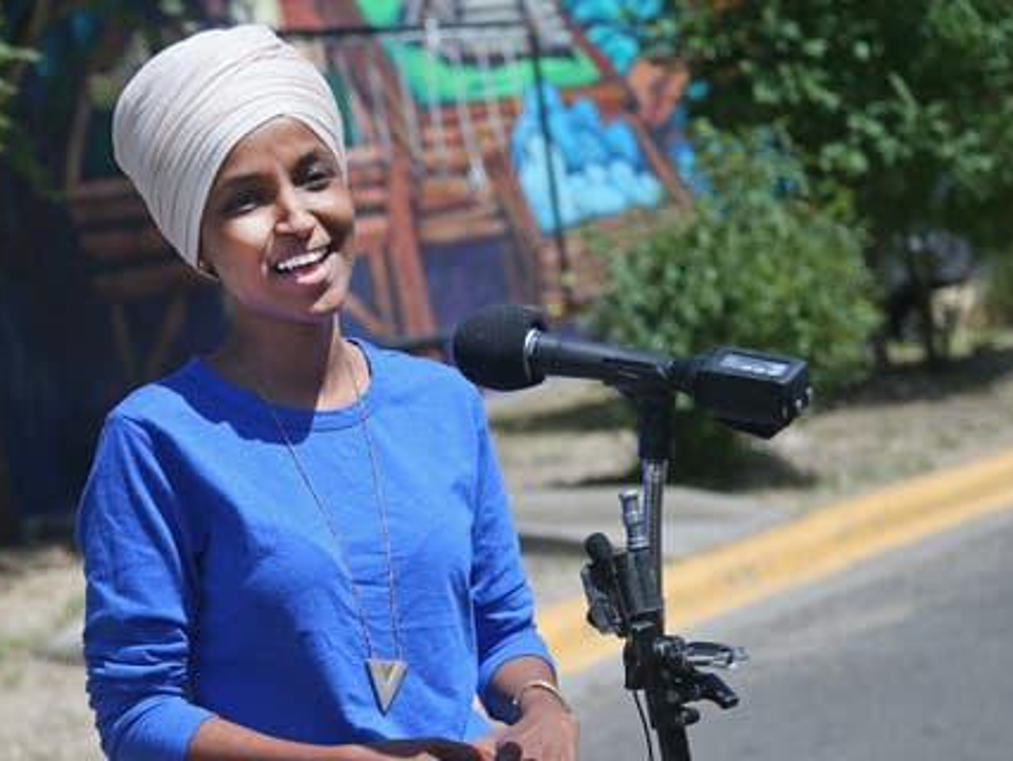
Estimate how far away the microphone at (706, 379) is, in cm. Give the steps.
Opposite edges: (451, 338), (810, 401)
Real span parallel to the image plane: about 37.4 cm
Apparent span = sqrt((810 - 451)^2 + (401 - 338)^2) = 364 px
Focal length: about 2030 px
Depth = focal length * real span / apparent span = 2030 * 37.4 / 364 = 208.6 cm
